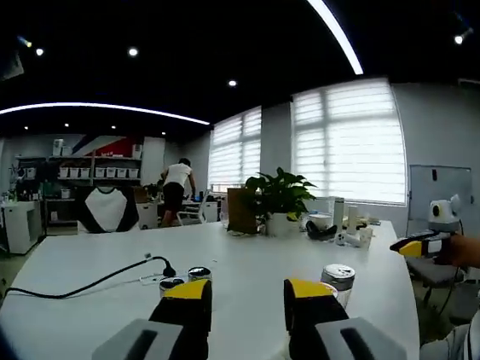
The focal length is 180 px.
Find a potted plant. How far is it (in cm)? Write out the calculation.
Pixel: (279, 206)
Edges: (258, 216), (295, 175)
Size in the image = √((295 − 258)² + (216 − 175)²) = 55 px
True size ≈ 29.7 cm
Distance = focal length × true size ÷ size in the image = 180 × 29.7 ÷ 55 = 97.2 cm
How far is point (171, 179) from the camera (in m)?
2.619
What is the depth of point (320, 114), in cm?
231.9
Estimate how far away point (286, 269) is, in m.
0.522
